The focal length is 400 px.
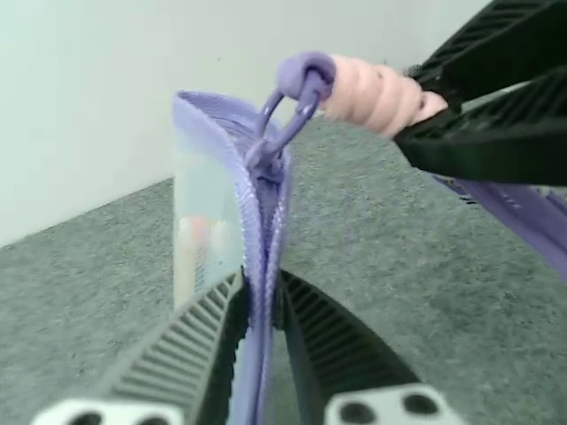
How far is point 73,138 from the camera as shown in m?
0.45

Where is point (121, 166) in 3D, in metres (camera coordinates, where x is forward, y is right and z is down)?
(0.491, -0.196, -0.057)

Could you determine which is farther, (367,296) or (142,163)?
(142,163)

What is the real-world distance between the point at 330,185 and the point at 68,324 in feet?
1.01

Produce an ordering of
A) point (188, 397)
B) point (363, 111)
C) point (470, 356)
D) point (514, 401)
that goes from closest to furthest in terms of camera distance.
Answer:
point (188, 397) → point (363, 111) → point (514, 401) → point (470, 356)

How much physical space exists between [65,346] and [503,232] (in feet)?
1.35

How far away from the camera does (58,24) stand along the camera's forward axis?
0.39 m

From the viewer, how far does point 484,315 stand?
0.32m

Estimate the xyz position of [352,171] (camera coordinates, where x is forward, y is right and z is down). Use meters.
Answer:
(0.507, 0.089, -0.052)

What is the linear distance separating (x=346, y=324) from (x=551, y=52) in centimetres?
8.6

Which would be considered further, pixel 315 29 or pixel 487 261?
pixel 315 29

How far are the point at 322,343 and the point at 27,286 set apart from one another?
1.299 ft

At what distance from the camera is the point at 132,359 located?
0.09 m

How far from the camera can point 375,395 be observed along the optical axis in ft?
0.25

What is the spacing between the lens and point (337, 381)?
0.08 meters

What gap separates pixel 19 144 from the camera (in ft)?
1.37

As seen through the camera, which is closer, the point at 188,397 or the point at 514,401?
the point at 188,397

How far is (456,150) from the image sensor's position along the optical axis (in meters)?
0.09

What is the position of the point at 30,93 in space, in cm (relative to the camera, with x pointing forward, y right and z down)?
(40.3, -25.3, -12.0)

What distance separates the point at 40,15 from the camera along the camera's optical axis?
38.0cm

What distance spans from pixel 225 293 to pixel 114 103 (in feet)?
1.35

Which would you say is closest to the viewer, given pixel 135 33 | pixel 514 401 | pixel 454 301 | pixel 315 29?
pixel 514 401

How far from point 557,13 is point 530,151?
4.7 centimetres
